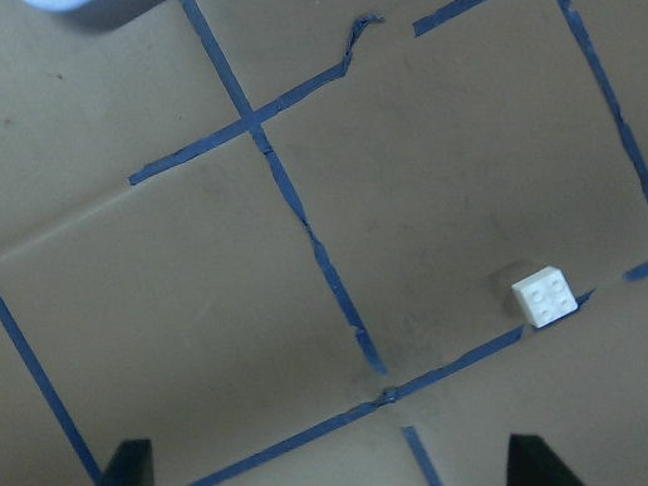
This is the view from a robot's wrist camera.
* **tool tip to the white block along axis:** 265 mm
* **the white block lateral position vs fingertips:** 177 mm to the right
